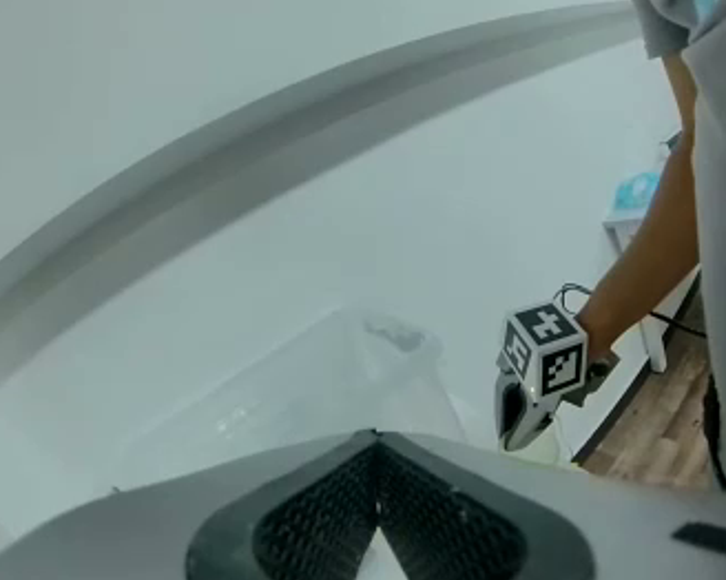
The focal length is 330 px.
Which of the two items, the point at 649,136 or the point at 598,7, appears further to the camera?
the point at 649,136

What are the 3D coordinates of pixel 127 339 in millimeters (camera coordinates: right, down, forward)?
(-500, 112, 633)

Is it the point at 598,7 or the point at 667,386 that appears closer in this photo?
the point at 598,7

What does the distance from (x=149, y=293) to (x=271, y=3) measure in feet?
2.05

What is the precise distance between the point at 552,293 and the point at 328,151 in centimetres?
77.1

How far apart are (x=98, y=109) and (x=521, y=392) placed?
30.93 inches

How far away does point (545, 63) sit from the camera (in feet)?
2.90

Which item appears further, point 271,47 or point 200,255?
point 200,255

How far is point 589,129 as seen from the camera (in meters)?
0.96

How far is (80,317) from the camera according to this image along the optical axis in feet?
1.97

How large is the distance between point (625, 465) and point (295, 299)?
127.4cm

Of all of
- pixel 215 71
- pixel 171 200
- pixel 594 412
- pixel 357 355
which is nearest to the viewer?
pixel 215 71

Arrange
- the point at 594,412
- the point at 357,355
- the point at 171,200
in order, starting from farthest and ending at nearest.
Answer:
the point at 594,412 > the point at 357,355 > the point at 171,200

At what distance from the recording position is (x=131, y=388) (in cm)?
64.2

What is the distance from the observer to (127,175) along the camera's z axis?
50.0 cm

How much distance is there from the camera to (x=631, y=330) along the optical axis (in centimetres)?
108.9

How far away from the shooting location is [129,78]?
1.449 ft

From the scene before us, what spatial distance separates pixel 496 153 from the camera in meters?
0.85

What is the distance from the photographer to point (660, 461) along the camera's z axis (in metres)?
0.86

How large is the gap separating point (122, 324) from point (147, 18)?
0.60m

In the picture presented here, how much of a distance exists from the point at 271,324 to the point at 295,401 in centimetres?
18.8

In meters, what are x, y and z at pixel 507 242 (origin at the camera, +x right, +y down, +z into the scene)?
(0.405, -0.130, 0.877)

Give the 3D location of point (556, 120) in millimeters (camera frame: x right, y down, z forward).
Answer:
(632, -548, 910)
